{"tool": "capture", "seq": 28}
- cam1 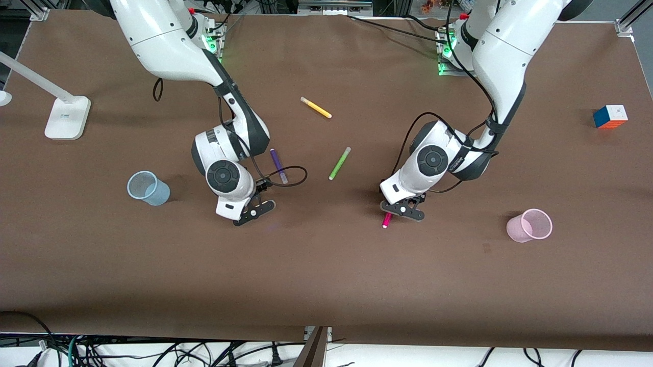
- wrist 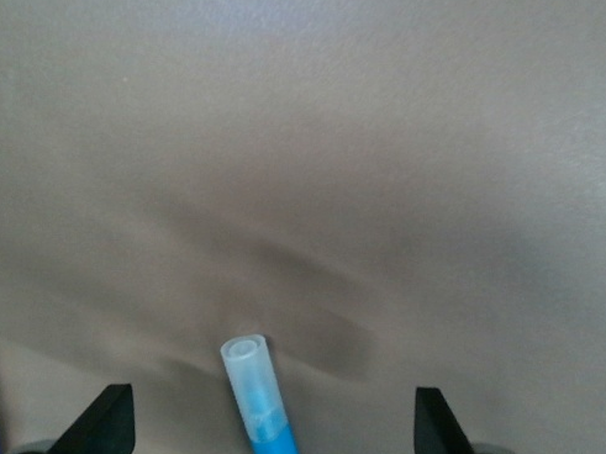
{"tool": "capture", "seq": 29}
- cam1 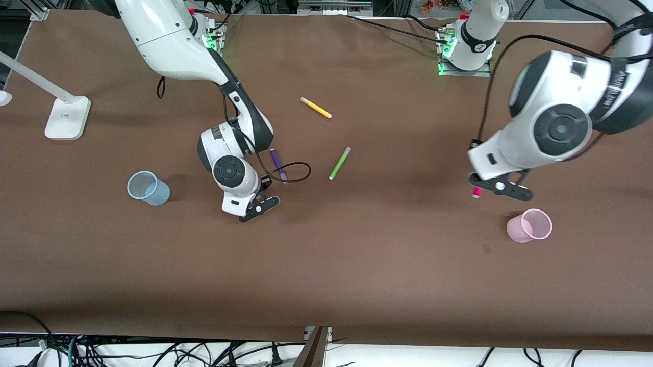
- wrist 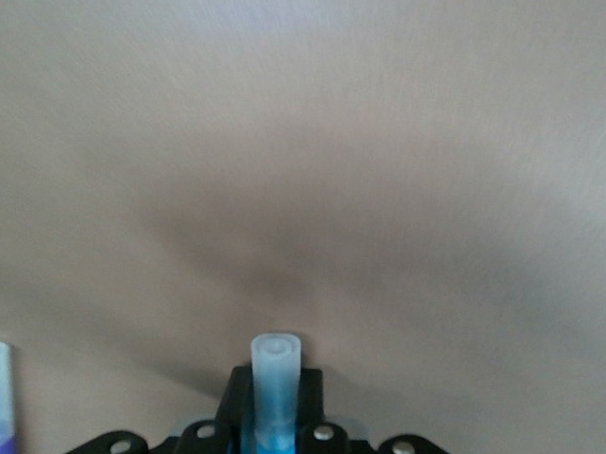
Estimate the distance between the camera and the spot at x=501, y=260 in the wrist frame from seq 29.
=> In camera coordinates, the spot at x=501, y=260 in the wrist frame from seq 29 has a depth of 149 mm.
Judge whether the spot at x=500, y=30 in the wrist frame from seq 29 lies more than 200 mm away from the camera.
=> no
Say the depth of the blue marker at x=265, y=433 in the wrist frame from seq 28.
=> The depth of the blue marker at x=265, y=433 in the wrist frame from seq 28 is 166 mm.
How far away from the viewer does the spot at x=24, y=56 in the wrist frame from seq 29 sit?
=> The spot at x=24, y=56 in the wrist frame from seq 29 lies at roughly 138 mm from the camera.
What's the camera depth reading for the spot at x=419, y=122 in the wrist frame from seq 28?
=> The spot at x=419, y=122 in the wrist frame from seq 28 sits 142 mm from the camera.
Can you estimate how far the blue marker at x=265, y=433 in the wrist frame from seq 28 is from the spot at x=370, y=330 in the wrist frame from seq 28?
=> Between the spot at x=370, y=330 in the wrist frame from seq 28 and the blue marker at x=265, y=433 in the wrist frame from seq 28, the distance is 52 mm.
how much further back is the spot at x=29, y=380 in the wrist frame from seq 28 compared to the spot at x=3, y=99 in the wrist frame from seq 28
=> The depth of the spot at x=29, y=380 in the wrist frame from seq 28 exceeds that of the spot at x=3, y=99 in the wrist frame from seq 28 by 29 mm.
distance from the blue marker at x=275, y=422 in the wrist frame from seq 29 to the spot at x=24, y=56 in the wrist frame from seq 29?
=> The distance separating the blue marker at x=275, y=422 in the wrist frame from seq 29 and the spot at x=24, y=56 in the wrist frame from seq 29 is roughly 130 mm.
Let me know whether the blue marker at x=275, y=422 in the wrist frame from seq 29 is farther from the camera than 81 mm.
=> yes
